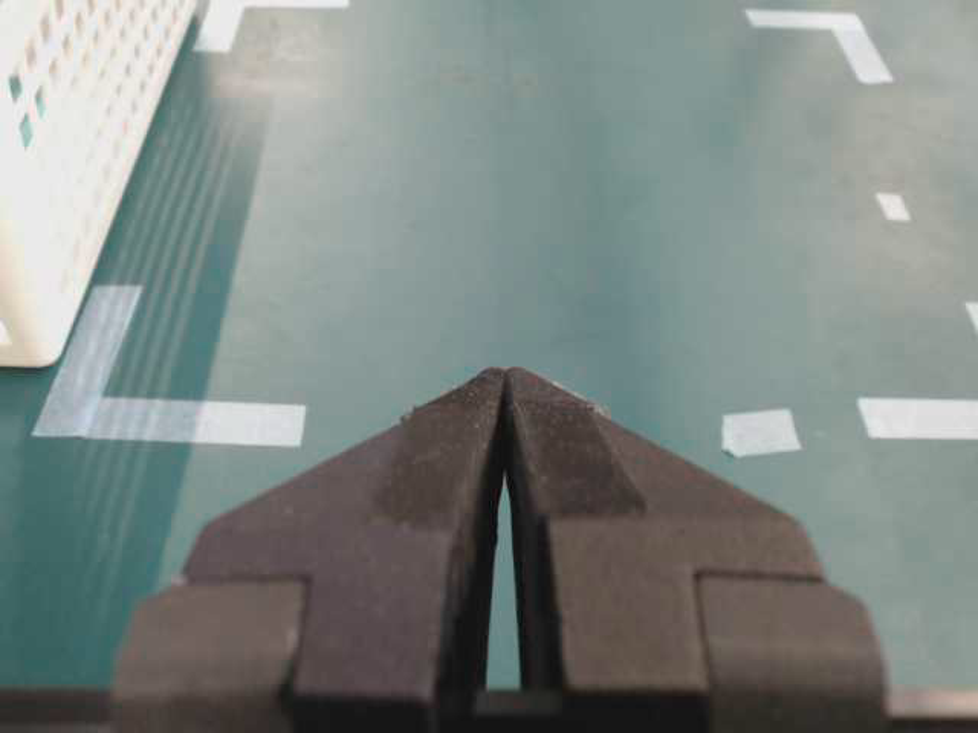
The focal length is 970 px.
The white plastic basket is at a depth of 34 cm.
